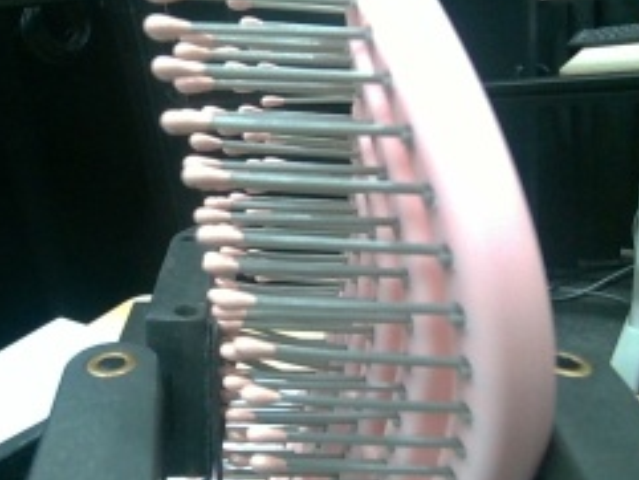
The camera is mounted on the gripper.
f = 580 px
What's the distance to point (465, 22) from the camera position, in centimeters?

148.3

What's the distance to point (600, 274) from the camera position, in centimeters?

179.8

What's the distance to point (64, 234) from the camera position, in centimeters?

122.8

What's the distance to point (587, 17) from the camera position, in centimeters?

134.0

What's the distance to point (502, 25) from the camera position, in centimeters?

137.0

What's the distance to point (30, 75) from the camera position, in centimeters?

110.6

